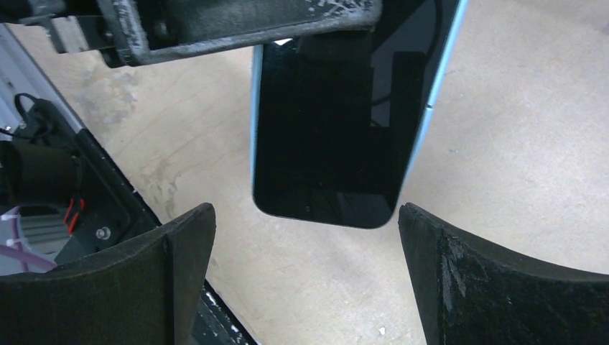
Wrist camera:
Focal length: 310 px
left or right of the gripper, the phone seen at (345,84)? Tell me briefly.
Right, as far as I can tell.
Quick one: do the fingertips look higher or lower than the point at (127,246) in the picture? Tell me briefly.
The fingertips are higher in the picture.
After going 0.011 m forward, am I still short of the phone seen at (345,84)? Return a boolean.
true
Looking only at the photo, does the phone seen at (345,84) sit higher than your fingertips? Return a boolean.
True.
